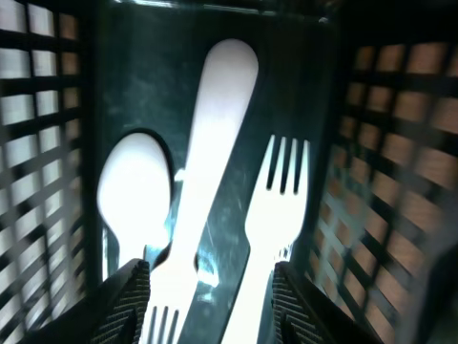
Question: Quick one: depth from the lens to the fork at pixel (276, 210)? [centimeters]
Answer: 14.7cm

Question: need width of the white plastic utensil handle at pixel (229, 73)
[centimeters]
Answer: 1.8cm

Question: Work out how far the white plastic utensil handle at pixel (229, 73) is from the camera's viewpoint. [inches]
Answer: 4.9in

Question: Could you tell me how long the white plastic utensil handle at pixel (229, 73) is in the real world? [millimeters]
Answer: 105mm

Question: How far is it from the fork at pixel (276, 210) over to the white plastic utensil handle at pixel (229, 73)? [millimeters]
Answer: 66mm

